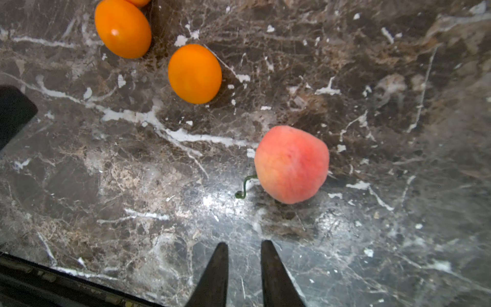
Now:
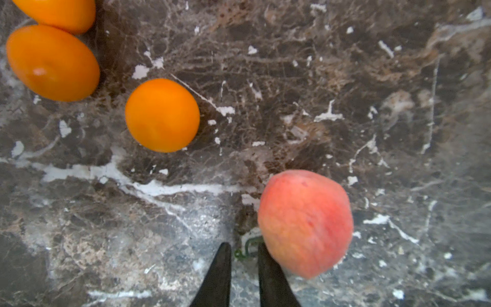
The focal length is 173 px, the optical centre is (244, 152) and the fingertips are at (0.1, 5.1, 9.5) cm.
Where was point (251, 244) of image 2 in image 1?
[249, 189]
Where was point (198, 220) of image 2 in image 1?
[211, 165]
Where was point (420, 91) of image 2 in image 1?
[413, 76]
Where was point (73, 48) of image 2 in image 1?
[136, 17]
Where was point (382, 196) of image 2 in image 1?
[366, 166]
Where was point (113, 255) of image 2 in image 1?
[145, 183]
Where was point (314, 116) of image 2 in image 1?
[315, 89]
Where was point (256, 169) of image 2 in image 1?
[261, 129]
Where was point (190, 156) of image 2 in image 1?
[210, 113]
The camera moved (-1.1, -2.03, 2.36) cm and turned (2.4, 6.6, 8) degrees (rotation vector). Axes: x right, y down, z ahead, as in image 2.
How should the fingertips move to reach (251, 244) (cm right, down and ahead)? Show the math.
Same point in image 1: (249, 189)
Lens distortion: small
Corrected for the turn = (249, 189) rotated by (-2.4, -6.6, -8) degrees = (235, 197)
Disparity in y = 197 - 244 = -47 px
Pixels from centre = 197 - 152 = 45 px
Depth = (focal length * move down - pixels from centre * move ahead) / disparity = (173 * (-2.03) - 45 * 2.36) / (-47) = (-351.19 - 106.2) / (-47) = -457.39 / (-47) = 9.7 cm
Right of the camera ≈ 0.4 cm
Down from the camera ≈ 4.8 cm
From the fingertips = (right, down, depth) - fingertips = (0.4, 4.8, 9.7) - (0.1, 5.1, 9.5) = (0.3, -0.3, 0.2) cm
Between the fingers? yes
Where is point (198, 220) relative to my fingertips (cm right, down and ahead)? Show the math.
Same point in image 1: (211, 165)
Lens distortion: small
Corrected for the turn = (211, 165) rotated by (-2.4, -6.6, -8) degrees = (192, 179)
Disparity in y = 179 - 220 = -41 px
Pixels from centre = 179 - 152 = 27 px
Depth = (focal length * move down - pixels from centre * move ahead) / disparity = (173 * (-2.03) - 27 * 2.36) / (-41) = (-351.19 - 63.72) / (-41) = -414.91 / (-41) = 10.1 cm
Right of the camera ≈ -2.7 cm
Down from the camera ≈ 3.7 cm
From the fingertips = (right, down, depth) - fingertips = (-2.7, 3.7, 10.1) - (0.1, 5.1, 9.5) = (-2.8, -1.4, 0.6) cm
Between the fingers? maybe
